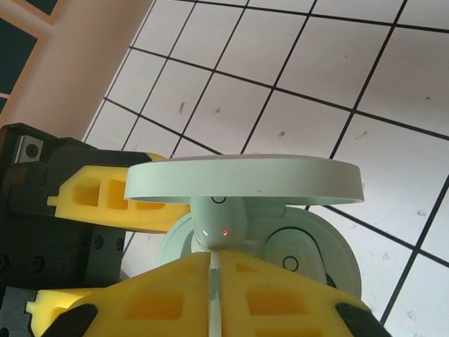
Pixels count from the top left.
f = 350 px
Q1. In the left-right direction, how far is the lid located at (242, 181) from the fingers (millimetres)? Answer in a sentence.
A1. The TCP must translate sideways to align with the lid located at (242, 181), by 6 millimeters to the right.

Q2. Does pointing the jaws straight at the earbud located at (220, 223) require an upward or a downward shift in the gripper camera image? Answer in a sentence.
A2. In the wrist camera frame, the gripper points at the earbud located at (220, 223) by going up.

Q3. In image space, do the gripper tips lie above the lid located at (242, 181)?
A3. No.

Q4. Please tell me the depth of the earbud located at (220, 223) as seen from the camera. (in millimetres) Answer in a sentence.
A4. The range from the camera to the earbud located at (220, 223) is 93 millimeters.

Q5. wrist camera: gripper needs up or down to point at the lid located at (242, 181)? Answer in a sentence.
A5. To line up on the lid located at (242, 181), the camera view shows the gripper should go up.

